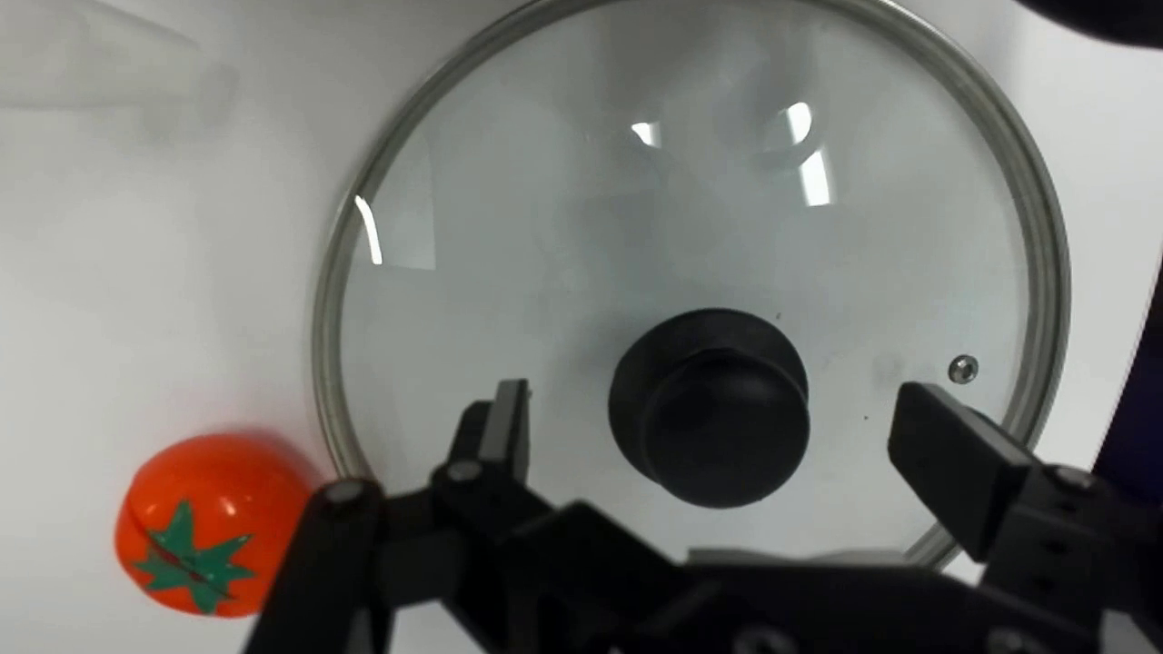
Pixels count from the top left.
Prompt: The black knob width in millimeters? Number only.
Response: 61

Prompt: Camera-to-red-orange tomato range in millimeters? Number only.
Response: 203

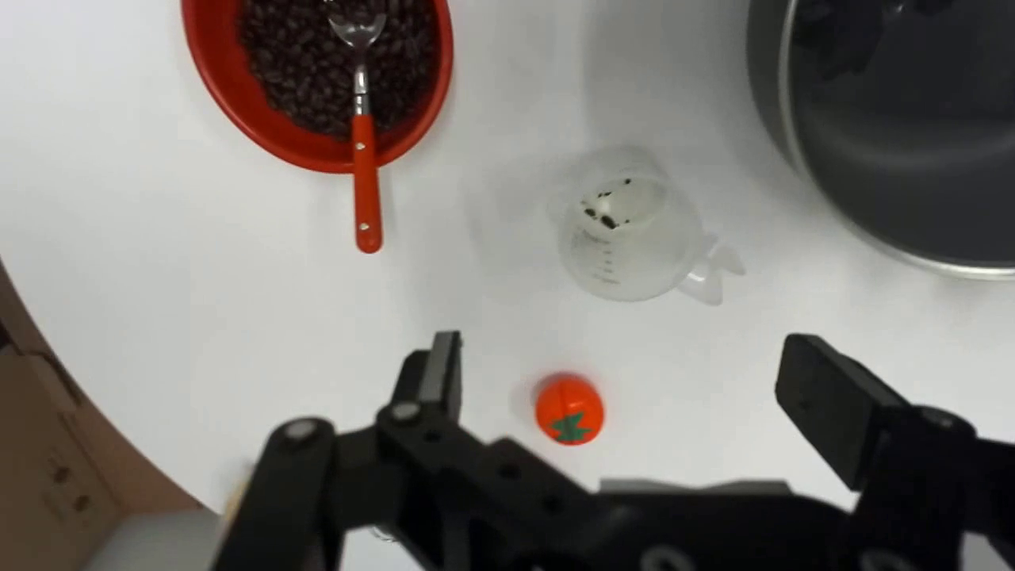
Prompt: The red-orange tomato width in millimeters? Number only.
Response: 60

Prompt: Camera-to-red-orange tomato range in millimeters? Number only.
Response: 498

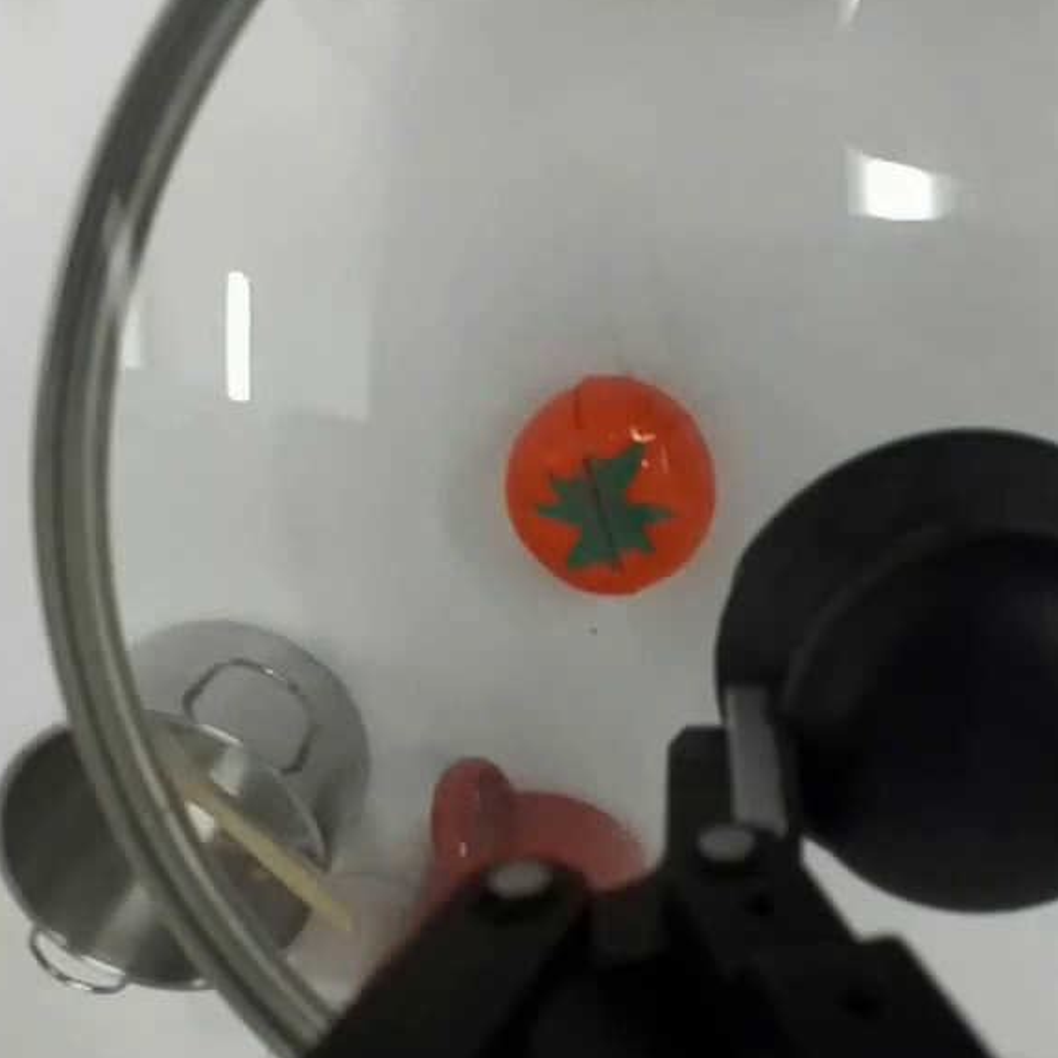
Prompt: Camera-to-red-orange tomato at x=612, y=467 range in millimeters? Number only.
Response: 378

